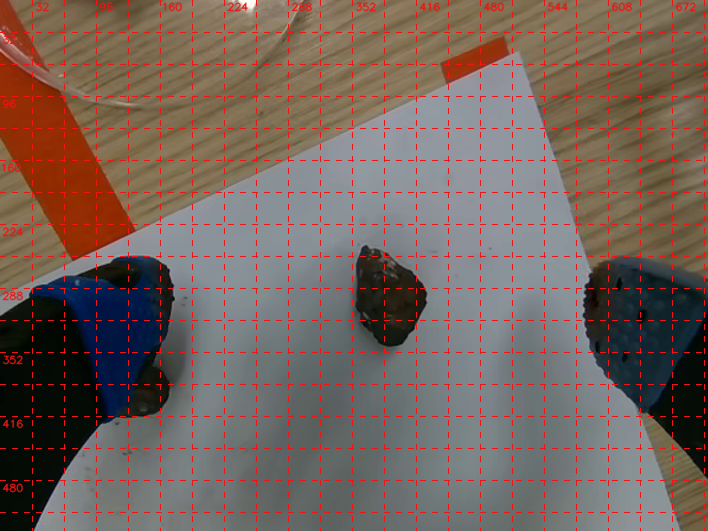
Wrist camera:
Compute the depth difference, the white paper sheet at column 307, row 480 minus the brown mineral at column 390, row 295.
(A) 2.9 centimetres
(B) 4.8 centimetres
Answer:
A
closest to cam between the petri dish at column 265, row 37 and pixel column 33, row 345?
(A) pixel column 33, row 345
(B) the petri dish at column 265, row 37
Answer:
A
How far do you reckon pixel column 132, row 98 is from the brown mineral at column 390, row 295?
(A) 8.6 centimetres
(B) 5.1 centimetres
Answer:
A
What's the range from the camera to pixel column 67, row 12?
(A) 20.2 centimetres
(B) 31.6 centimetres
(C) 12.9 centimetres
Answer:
C
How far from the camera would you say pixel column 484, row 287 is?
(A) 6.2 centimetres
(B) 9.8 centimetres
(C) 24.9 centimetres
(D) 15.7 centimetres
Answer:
D
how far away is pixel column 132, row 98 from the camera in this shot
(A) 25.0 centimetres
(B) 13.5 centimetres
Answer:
B
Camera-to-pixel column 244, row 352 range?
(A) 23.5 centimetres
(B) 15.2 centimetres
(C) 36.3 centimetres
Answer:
B
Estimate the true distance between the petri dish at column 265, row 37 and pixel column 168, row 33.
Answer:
2.5 centimetres
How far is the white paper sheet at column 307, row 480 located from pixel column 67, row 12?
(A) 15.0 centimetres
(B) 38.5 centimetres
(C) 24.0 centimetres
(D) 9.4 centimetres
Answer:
A
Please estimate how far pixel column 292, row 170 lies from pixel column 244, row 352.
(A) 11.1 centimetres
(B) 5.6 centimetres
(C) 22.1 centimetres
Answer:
B
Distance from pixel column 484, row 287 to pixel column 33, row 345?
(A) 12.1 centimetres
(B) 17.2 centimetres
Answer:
A
